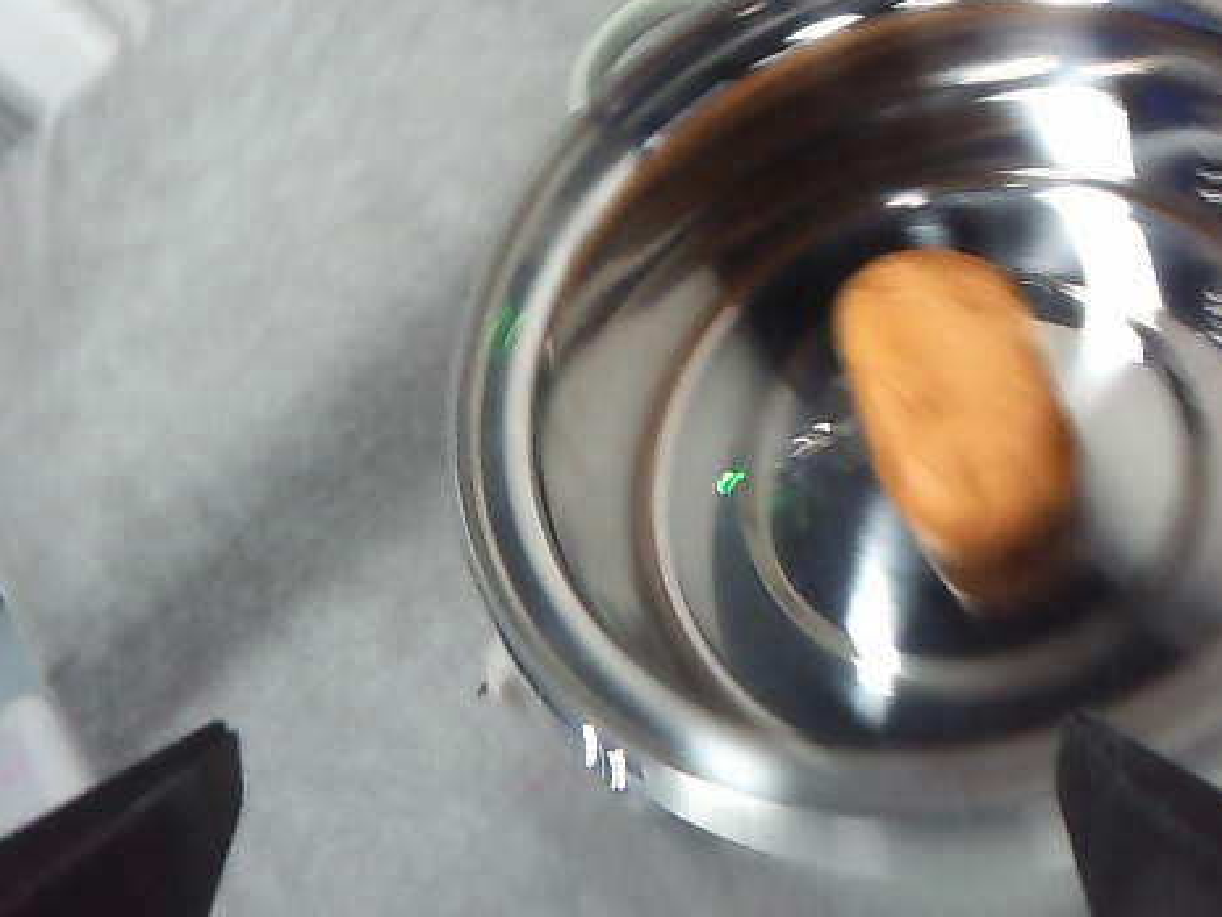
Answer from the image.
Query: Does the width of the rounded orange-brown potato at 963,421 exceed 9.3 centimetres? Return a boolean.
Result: False
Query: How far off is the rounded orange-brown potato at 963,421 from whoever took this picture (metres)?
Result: Estimated at 0.295 metres.
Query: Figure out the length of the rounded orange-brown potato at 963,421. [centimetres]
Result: It measures roughly 10.0 centimetres.
